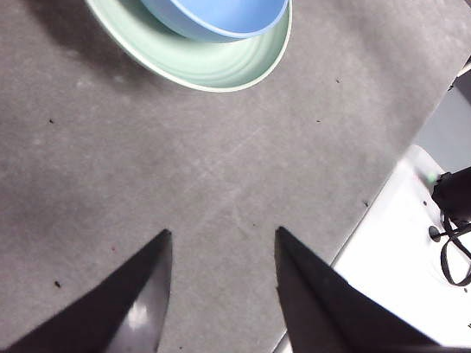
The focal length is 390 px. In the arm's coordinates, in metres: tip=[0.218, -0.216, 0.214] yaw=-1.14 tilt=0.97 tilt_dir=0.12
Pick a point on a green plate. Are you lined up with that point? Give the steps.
Green plate: at (204, 67)
Where the gripper would land if lowered vertically: (112, 319)
Gap right in the picture ~ 0.044 m
Gap up in the picture ~ 0.210 m
Picture right, in the arm's axes = (cos(yaw), sin(yaw)) = (cos(-1.14), sin(-1.14)) = (0.418, -0.909)
Picture up, in the arm's axes = (-sin(yaw), cos(yaw)) = (0.909, 0.418)
Move = gap right * picture right + gap up * picture up = 0.044 * (0.418, -0.909) + 0.210 * (0.909, 0.418) = (0.209, 0.048) m
Target = tip + move = (0.218, -0.216) + (0.209, 0.048) = (0.427, -0.168) m
Length of the move = sqrt(0.209**2 + 0.048**2) = 0.214 m
Lined up (within 0.02 m)? 0.214 >= 0.02, so no
